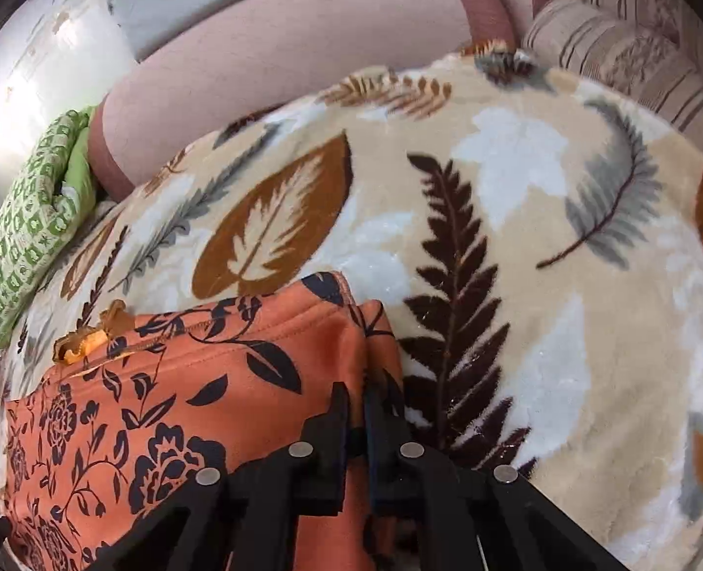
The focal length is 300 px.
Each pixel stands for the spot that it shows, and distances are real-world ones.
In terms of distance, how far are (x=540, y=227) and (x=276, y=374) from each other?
0.507 ft

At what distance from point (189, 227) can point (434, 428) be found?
256 mm

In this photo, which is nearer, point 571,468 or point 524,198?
point 571,468

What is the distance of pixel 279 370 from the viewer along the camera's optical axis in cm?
12.3

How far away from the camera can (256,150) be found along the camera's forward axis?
0.29 m

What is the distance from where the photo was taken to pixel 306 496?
0.06m

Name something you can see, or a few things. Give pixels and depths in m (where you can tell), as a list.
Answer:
- garment (201,382): 0.131 m
- striped cushion (643,54)

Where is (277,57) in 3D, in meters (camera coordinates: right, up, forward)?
(-0.106, 0.334, 0.337)

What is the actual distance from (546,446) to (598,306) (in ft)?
0.23

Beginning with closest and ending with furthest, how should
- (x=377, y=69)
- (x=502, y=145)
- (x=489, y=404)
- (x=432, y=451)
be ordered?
(x=432, y=451) → (x=489, y=404) → (x=502, y=145) → (x=377, y=69)

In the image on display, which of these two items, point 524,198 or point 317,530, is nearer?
point 317,530

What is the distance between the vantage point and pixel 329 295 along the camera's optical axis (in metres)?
0.14

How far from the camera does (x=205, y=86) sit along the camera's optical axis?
0.35 meters

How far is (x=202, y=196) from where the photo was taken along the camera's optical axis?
27.2 centimetres

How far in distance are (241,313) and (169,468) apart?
0.299 feet

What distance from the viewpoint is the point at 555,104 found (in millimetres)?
201

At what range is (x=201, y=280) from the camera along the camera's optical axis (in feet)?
0.67

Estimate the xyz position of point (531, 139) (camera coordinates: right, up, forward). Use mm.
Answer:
(136, 115, 182)
